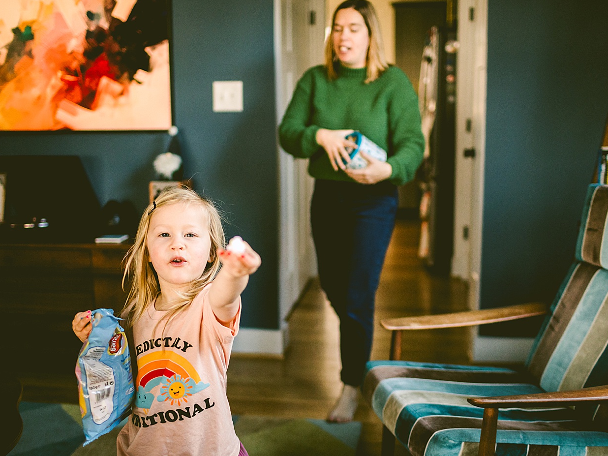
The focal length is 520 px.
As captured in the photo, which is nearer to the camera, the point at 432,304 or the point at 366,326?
the point at 366,326

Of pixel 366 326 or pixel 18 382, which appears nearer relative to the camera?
pixel 18 382

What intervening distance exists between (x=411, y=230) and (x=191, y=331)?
5671 millimetres

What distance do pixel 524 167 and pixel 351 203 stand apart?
992mm

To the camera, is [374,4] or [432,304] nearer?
[432,304]

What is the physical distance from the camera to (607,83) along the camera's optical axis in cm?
226

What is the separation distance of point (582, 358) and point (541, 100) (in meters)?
1.32

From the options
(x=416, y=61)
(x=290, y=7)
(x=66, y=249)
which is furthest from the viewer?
(x=416, y=61)

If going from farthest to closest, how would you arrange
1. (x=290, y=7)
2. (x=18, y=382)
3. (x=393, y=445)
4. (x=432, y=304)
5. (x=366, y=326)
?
(x=432, y=304) > (x=290, y=7) > (x=366, y=326) > (x=393, y=445) > (x=18, y=382)

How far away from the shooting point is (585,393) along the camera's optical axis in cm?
108

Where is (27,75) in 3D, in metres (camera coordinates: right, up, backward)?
(-1.39, 0.77, -2.63)

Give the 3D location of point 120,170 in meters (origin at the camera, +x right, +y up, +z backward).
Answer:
(-0.93, 0.29, -2.65)

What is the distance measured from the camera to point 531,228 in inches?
93.9

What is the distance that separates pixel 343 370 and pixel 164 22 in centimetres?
180

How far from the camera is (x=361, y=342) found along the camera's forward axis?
190 centimetres

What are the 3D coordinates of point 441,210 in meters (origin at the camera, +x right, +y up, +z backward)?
(1.10, 0.14, -4.17)

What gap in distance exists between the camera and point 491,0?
7.47 feet

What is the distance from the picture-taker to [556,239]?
237 centimetres

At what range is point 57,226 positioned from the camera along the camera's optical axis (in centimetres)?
251

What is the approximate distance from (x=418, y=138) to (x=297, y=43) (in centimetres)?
152

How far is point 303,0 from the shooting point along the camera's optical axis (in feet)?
10.7

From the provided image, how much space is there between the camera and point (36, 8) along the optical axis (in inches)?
101

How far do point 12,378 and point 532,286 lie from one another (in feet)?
6.98
